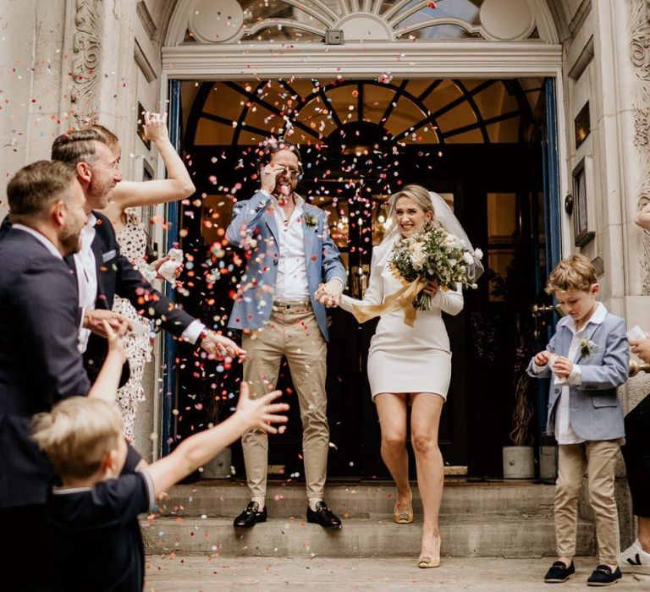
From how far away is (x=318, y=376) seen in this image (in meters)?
5.63

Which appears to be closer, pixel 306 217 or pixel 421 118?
pixel 306 217

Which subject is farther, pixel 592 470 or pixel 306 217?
pixel 306 217

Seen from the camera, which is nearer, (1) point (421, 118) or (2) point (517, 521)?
(2) point (517, 521)

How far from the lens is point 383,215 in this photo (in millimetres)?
7809

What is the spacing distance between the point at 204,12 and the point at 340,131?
1.63 m

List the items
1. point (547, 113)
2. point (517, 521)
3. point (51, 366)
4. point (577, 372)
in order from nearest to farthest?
point (51, 366), point (577, 372), point (517, 521), point (547, 113)

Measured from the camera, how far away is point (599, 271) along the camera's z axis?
5.72 meters

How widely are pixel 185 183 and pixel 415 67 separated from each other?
10.5 feet

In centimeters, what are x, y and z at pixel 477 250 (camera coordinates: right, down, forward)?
(99, -29, 550)

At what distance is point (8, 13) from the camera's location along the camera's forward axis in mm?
5512

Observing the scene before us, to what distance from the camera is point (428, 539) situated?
16.5ft

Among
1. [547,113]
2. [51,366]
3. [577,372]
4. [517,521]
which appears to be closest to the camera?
[51,366]

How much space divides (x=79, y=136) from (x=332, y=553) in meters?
3.03

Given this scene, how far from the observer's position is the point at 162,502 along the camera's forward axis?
19.5 feet

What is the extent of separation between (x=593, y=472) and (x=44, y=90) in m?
4.17

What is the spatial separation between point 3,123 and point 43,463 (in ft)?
11.6

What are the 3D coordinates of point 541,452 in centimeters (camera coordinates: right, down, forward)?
(173, 125, 680)

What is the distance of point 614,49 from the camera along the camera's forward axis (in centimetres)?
568

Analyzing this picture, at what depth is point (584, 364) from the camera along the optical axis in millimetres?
4875

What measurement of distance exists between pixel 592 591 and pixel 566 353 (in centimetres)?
135

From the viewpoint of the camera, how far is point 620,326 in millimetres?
4871

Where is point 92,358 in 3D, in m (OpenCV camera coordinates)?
(-1.00, 0.27, 3.67)
